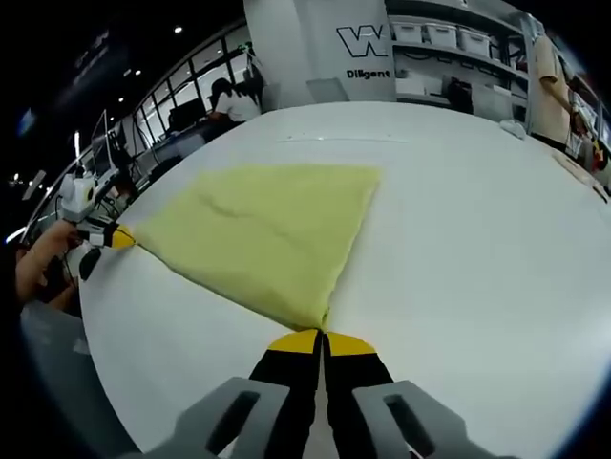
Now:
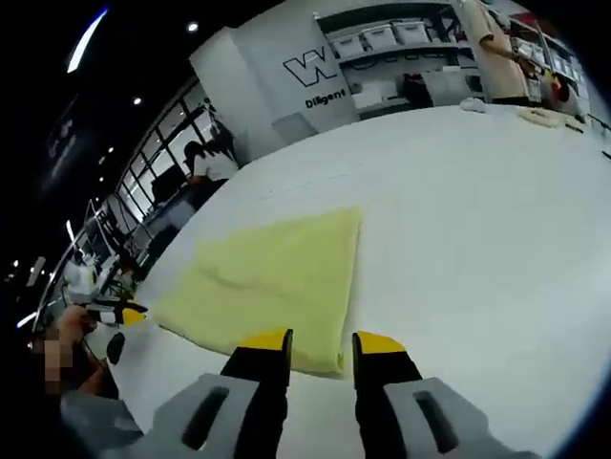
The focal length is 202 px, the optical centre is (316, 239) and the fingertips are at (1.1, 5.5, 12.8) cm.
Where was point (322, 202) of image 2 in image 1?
[341, 155]
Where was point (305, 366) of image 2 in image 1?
[283, 315]
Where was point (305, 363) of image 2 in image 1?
[283, 312]
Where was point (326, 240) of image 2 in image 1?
[338, 189]
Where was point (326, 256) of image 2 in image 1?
[334, 204]
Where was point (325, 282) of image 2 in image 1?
[329, 228]
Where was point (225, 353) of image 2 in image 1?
[194, 280]
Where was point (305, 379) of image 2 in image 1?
[280, 329]
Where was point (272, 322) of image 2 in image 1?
[262, 259]
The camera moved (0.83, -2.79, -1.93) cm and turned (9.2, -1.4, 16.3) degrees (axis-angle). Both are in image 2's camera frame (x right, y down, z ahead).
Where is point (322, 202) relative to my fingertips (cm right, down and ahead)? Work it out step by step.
In image 1: (341, 155)
Lens distortion: too large to triangulate
Depth ≈ 35.3 cm
Right of the camera = (x - centre x) × depth / focal length = (322 - 316) × 35.3 / 202 = 1.0 cm
Down from the camera = (y - centre y) × depth / focal length = (202 - 239) × 35.3 / 202 = -6.5 cm
From the fingertips = (right, down, depth) - fingertips = (1.0, -6.5, 35.3) - (1.1, 5.5, 12.8) = (-0.1, -12.0, 22.5) cm
Would closing now pinch that exact spot? no
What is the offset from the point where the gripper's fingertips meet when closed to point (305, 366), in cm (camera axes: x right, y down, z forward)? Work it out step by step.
In image 1: (283, 315)
Lens distortion: too large to triangulate
Depth ≈ 14.9 cm
Right of the camera ≈ -1.0 cm
Down from the camera ≈ 11.0 cm
From the fingertips = (right, down, depth) - fingertips = (-1.0, 11.0, 14.9) - (1.1, 5.5, 12.8) = (-2.1, 5.5, 2.1) cm
Would closing now pinch that exact spot? no
